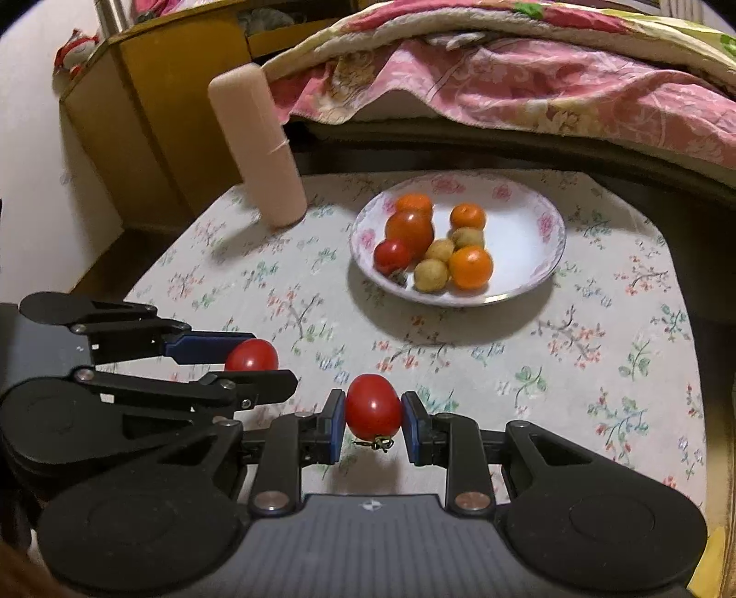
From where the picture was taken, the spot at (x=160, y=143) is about 55.1 cm away.
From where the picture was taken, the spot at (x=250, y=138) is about 28.8 cm away.
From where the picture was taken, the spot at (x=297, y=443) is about 7.9 cm away.
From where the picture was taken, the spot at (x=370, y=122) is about 35.4 cm away.
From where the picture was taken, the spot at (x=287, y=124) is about 39.5 cm away.
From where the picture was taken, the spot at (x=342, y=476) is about 19.3 cm away.
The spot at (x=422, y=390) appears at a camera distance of 22.0 cm.
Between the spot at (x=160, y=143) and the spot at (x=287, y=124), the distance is 38.1 cm.
